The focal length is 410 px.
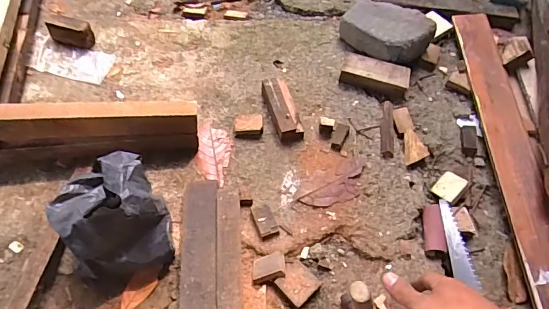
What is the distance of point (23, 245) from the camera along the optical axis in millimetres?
741

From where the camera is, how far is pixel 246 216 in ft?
2.560

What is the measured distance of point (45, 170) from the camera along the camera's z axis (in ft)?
2.683

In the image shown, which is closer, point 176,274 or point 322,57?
point 176,274

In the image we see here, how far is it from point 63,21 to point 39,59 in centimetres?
10.6

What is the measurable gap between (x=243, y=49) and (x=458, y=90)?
0.514m

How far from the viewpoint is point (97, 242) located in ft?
2.019

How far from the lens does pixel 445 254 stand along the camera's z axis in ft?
2.465

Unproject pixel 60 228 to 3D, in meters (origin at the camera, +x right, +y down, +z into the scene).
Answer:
(-0.317, 0.110, 0.611)

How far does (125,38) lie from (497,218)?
0.920 meters

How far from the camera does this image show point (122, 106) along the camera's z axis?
0.757m

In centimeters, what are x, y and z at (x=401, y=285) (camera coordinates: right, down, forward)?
(13.5, 13.9, 43.8)

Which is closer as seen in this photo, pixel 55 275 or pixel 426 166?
pixel 55 275

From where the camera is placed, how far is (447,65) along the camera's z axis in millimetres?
988

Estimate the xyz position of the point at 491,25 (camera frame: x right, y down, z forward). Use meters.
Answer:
(0.546, -0.324, 1.038)

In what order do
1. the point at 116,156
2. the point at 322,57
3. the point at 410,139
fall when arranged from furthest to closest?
the point at 322,57 → the point at 410,139 → the point at 116,156

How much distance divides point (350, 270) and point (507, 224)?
317 millimetres

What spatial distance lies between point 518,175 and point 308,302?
0.471 meters

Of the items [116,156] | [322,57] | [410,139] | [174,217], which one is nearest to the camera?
[116,156]

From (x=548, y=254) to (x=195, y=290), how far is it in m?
0.611

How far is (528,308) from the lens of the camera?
2.302 feet

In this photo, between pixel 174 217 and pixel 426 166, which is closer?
pixel 174 217

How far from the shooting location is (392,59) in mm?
945
